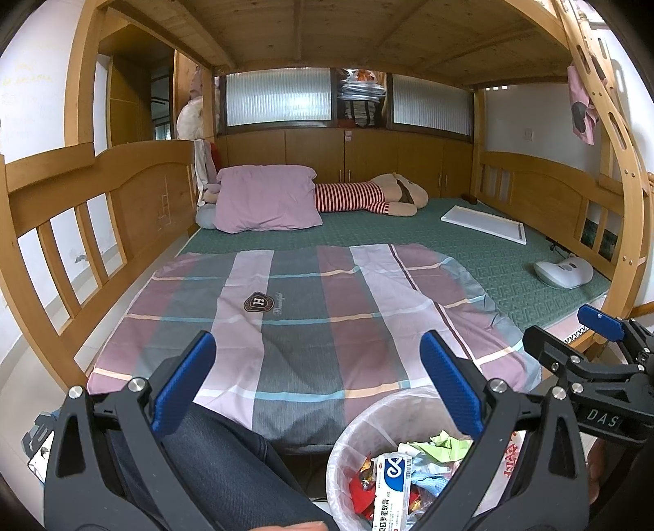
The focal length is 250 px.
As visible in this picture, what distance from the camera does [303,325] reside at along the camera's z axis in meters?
0.541

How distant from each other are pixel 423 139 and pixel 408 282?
1.338m

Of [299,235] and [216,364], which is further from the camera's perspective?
[299,235]

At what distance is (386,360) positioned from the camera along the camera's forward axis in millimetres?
440

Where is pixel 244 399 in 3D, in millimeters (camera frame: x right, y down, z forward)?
(-121, 229, 363)

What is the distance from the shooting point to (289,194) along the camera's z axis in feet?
3.835

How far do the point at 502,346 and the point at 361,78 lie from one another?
193.0 centimetres

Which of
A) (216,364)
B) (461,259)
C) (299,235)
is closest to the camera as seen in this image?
(216,364)

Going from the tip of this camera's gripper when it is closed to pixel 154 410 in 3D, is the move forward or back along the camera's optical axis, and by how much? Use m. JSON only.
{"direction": "back", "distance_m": 0.072}

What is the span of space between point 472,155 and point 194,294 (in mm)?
2046

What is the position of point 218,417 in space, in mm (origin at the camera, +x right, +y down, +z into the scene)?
(-122, 192, 250)

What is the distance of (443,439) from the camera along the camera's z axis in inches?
11.06

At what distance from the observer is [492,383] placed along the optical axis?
64 millimetres

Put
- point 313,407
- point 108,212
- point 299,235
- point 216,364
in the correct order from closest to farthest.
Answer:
point 313,407
point 216,364
point 108,212
point 299,235

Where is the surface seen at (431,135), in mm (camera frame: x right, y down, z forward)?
(829, -926, 1526)

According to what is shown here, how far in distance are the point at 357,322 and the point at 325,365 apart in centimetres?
14.4

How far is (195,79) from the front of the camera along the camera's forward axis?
4.338 ft

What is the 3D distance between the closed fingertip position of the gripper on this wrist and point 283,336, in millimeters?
405

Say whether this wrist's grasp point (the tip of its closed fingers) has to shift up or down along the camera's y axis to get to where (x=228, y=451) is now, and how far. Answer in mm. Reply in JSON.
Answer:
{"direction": "down", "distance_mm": 172}

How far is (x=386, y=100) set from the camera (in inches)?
57.44

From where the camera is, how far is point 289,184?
3.945 feet

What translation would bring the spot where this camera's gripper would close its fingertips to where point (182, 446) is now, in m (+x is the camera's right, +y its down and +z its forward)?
(-0.147, 0.166, 0.058)

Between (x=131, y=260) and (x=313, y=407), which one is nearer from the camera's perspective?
(x=313, y=407)

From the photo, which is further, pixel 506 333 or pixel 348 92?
pixel 348 92

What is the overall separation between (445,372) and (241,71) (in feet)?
5.712

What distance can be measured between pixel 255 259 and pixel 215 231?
414 millimetres

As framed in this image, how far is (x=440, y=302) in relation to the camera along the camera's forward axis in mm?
591
